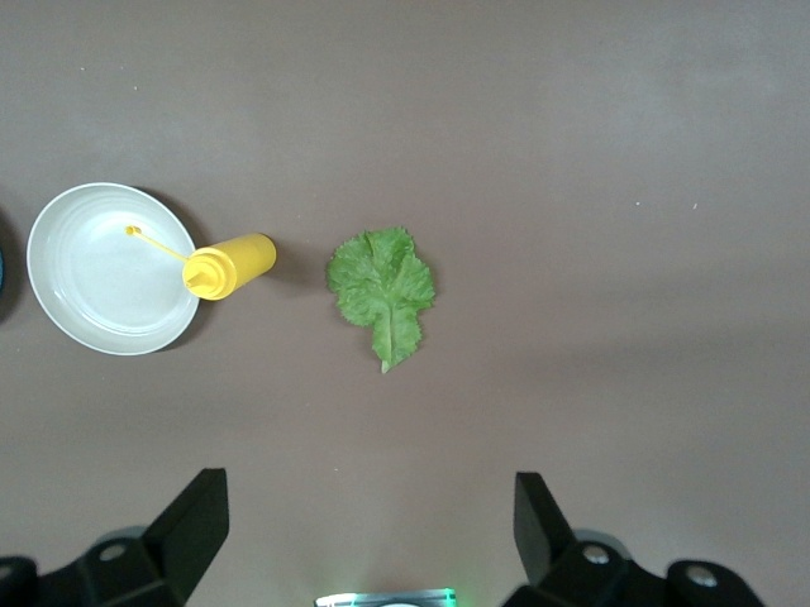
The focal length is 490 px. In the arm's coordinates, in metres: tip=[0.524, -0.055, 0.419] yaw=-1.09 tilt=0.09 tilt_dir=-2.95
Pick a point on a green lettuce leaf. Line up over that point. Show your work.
Green lettuce leaf: at (381, 283)
Where the gripper would land: (403, 287)
Error right in the image ≈ -0.026 m
Error up in the image ≈ 0.004 m
Image right, in the arm's axes = (cos(yaw), sin(yaw)) = (cos(-1.09), sin(-1.09)) = (0.462, -0.887)
Image up, in the arm's axes = (-sin(yaw), cos(yaw)) = (0.887, 0.462)
Move = error right · image right + error up · image up = -0.026 · (0.462, -0.887) + 0.004 · (0.887, 0.462) = (-0.008, 0.025) m
New position = tip + move = (0.524, -0.055) + (-0.008, 0.025) = (0.516, -0.030) m
Distance to move = √((-0.008)² + 0.025²) = 0.026 m
Already lined up (within 0.02 m)? 0.026 ≥ 0.02, so no
